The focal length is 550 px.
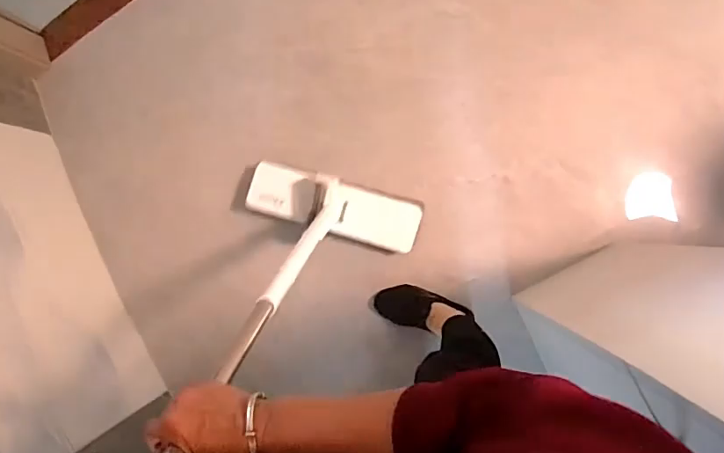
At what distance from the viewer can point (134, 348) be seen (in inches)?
48.82

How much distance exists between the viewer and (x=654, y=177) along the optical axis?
4.059 ft

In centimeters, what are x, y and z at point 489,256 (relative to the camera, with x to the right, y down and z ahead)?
(29.9, 6.7, 125.9)

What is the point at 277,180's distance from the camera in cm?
130.3

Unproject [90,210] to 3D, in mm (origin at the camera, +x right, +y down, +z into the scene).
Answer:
(-743, -67, 1361)

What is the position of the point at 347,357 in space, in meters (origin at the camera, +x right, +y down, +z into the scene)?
(-0.036, 0.321, 1.309)

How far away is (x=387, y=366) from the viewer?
1.32m

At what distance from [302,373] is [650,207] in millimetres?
978

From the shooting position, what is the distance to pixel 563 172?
127.2 centimetres

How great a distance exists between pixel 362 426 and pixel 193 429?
0.14 metres

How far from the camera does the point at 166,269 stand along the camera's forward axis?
1330mm

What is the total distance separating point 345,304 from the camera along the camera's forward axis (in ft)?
4.25

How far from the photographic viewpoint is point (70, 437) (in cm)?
84.9

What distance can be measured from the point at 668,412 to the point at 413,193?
86.8 cm

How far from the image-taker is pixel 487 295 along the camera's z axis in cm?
127.7

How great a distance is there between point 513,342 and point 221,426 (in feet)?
3.25
